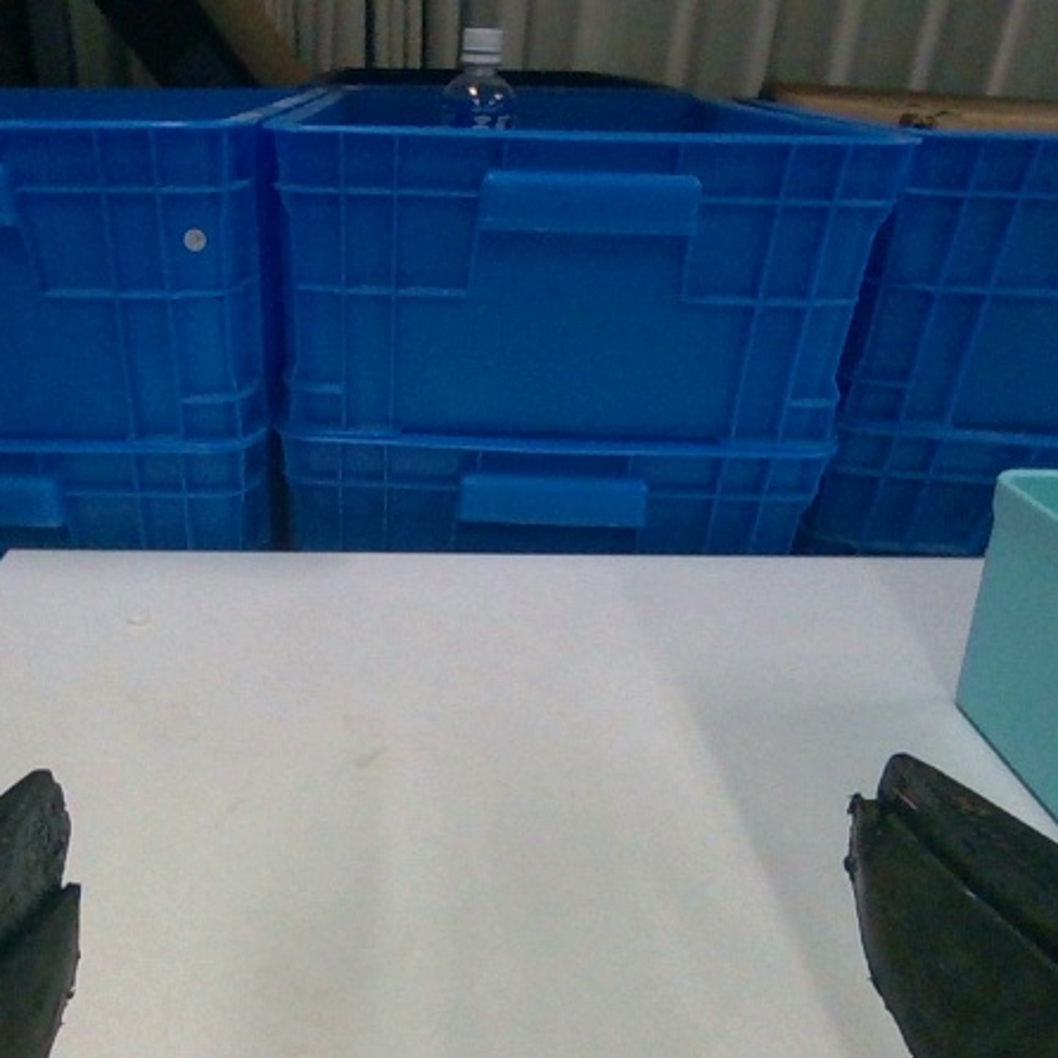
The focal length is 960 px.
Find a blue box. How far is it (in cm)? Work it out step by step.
Location: (636, 262)
Edge pixels: (288, 264), (864, 264)
Apparent size = 864 - 288 = 576 px
Actual size ≈ 29.6 cm
Depth = focal length × actual size / apparent size = 960 × 29.6 / 576 = 49.3 cm
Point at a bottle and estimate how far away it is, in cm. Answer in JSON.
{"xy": [477, 96], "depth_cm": 75.2}
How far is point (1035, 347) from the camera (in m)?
0.534
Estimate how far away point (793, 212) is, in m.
0.472
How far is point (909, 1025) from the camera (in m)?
0.088
